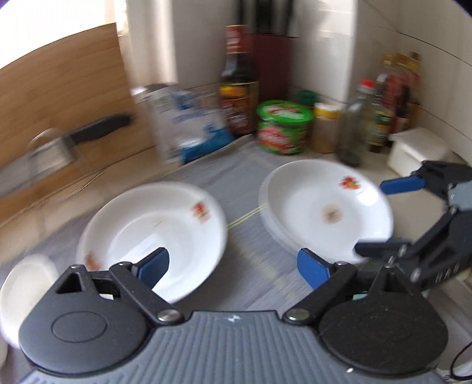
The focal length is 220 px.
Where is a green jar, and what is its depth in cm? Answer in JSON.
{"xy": [284, 122], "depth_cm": 36.7}
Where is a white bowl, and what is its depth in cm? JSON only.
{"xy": [151, 216], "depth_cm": 29.0}
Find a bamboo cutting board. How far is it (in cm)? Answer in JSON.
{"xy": [73, 81], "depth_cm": 24.8}
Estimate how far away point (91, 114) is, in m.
0.281
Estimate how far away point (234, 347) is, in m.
0.047
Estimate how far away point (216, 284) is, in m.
0.223
